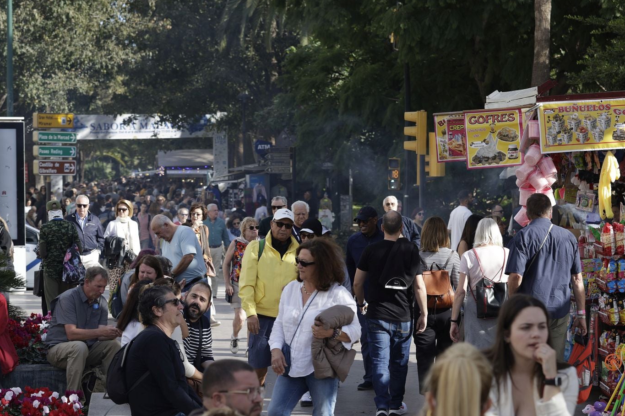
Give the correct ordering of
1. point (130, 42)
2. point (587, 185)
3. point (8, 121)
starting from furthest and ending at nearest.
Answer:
point (130, 42) > point (8, 121) > point (587, 185)

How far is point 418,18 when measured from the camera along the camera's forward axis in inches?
739

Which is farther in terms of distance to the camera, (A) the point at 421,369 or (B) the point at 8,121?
(B) the point at 8,121

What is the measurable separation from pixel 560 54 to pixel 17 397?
14864 millimetres

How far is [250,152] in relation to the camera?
1930 inches

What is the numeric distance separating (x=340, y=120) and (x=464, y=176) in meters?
3.65

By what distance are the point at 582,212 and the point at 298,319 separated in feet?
15.8

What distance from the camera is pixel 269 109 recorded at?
39.8 metres

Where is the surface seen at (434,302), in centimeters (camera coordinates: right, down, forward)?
(107, 83, 904)

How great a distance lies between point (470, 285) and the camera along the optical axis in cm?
858

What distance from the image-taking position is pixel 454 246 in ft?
40.6

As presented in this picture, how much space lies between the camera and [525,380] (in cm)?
396

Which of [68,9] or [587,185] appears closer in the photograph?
[587,185]

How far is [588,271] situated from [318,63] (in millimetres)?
17334

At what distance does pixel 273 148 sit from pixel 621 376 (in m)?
25.3

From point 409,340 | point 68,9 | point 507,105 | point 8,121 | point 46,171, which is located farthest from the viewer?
point 68,9

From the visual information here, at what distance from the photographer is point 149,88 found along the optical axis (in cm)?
4167

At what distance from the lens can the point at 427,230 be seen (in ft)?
29.6

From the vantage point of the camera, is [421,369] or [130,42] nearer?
[421,369]

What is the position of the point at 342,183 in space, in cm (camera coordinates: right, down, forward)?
(98, -82, 3399)

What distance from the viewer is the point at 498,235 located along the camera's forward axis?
8715 mm

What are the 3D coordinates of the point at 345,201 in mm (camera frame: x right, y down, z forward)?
(1062, -210, 32754)

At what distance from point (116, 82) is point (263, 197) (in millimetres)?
9937
